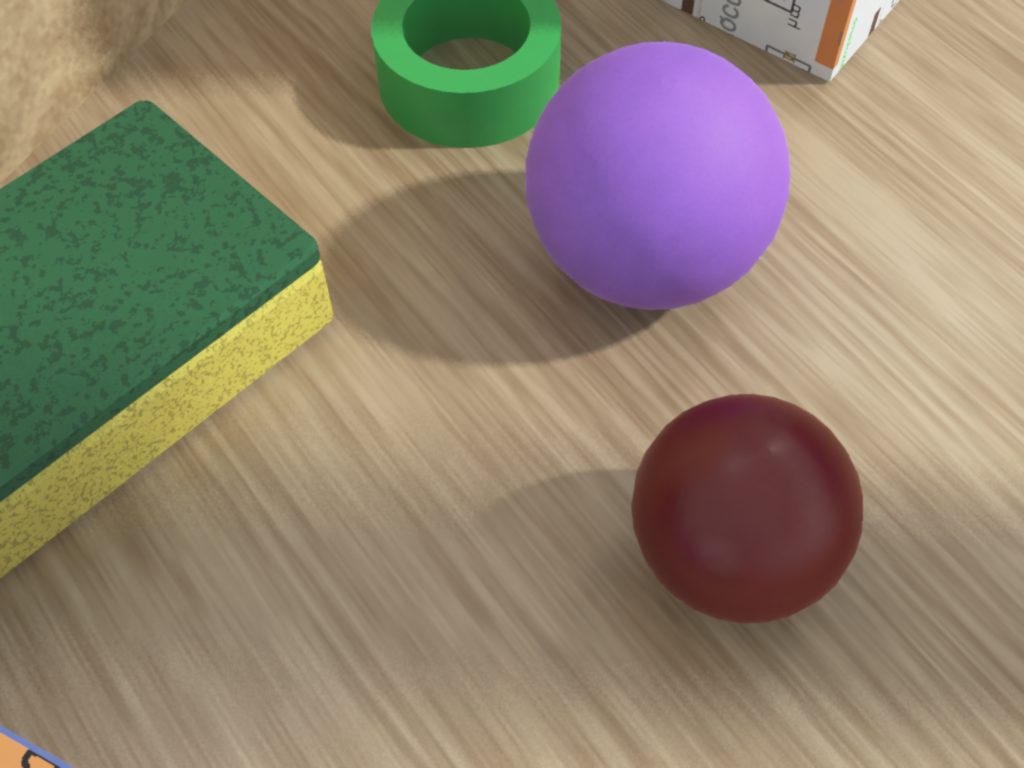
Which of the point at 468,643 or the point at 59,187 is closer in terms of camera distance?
the point at 468,643

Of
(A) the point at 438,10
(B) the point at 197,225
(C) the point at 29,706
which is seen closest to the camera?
(C) the point at 29,706

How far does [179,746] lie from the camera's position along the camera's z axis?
22.8 centimetres

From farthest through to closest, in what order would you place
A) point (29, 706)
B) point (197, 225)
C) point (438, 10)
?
point (438, 10), point (197, 225), point (29, 706)

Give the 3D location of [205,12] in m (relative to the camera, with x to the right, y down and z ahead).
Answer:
(-0.084, -0.102, 0.334)

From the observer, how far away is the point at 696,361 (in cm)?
27.3

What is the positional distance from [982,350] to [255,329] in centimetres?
16.1

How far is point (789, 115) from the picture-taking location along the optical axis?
0.312 m

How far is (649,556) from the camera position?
0.736 feet

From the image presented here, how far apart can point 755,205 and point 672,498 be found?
66mm

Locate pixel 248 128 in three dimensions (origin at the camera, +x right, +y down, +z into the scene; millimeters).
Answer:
(-67, -65, 311)

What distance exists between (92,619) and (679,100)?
154 mm

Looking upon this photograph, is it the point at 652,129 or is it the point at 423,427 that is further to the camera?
the point at 423,427

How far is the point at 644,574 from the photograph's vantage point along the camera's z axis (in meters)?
0.246

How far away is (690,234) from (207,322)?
98mm

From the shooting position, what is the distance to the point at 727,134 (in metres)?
0.238

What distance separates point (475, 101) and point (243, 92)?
6.6 centimetres

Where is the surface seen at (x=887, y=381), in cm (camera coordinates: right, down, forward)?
(8.3, -0.1, 26.9)

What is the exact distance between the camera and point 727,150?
9.36 inches

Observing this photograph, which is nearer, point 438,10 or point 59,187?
point 59,187

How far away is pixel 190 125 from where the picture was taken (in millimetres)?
312

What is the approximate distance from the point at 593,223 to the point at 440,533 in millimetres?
70

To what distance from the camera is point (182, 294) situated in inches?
9.78
